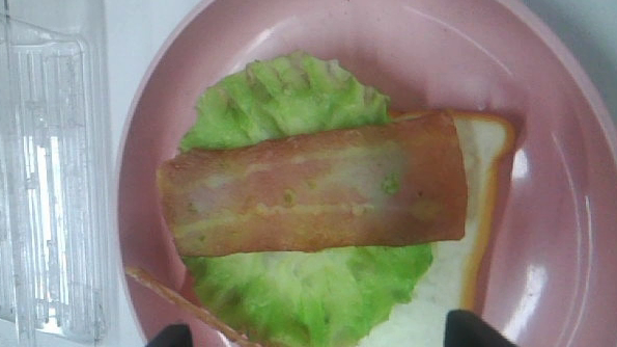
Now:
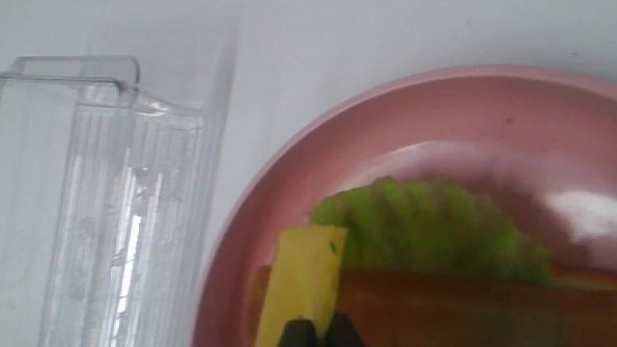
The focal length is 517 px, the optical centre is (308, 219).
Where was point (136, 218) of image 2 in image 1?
[40, 150]
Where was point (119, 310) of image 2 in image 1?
[45, 238]
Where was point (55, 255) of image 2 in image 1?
out of view
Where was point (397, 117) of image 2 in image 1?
[257, 6]
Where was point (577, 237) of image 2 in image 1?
[412, 85]
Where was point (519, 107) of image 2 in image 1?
out of view
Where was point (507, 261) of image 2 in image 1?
[358, 111]
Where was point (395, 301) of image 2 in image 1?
[280, 164]
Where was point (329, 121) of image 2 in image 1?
[197, 17]
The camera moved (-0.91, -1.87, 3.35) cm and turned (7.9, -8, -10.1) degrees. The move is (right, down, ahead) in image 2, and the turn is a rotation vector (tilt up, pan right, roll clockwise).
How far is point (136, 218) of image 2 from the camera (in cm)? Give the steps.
Match in image 1: (40, 150)
Lens distortion: small
Corrected for the turn = (40, 150) rotated by (-7.9, 8, 10.1) degrees = (137, 187)
Parallax in y = 187 - 218 = -31 px
Pixels from centre = 187 - 219 = -32 px
Depth = (focal length * move down - pixels from centre * move ahead) / parallax = (517 * (-1.87) - (-32) * 3.35) / (-31) = (-966.79 - (-107.2)) / (-31) = -859.59 / (-31) = 27.7 cm
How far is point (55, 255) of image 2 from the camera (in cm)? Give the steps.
Match in image 1: out of view, so can't triangulate
Estimated depth: about 33.0 cm
